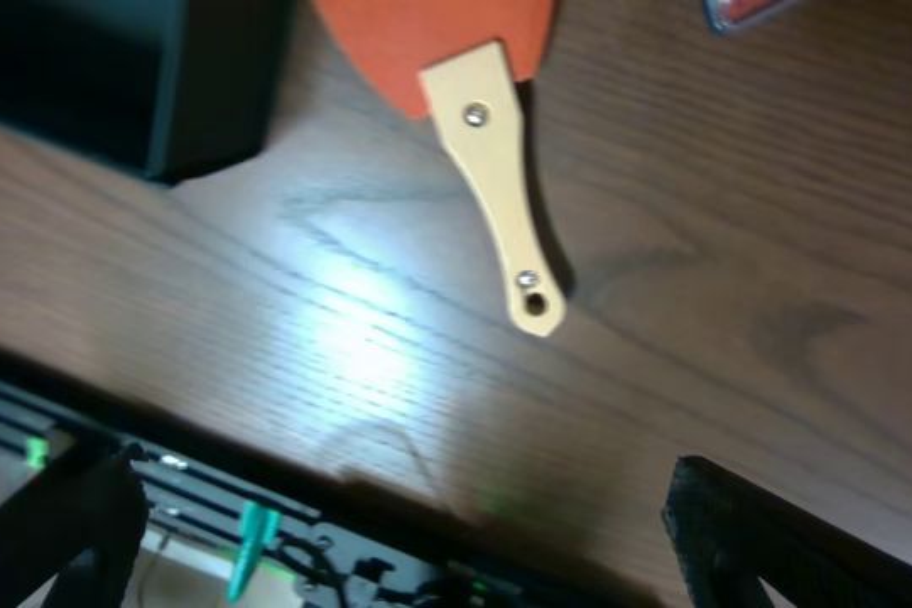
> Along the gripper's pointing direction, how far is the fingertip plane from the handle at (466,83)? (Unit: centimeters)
Looks like 16.6 centimeters.
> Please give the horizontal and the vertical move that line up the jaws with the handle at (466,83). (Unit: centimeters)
You'd go 2.6 centimeters right and 5.9 centimeters up.
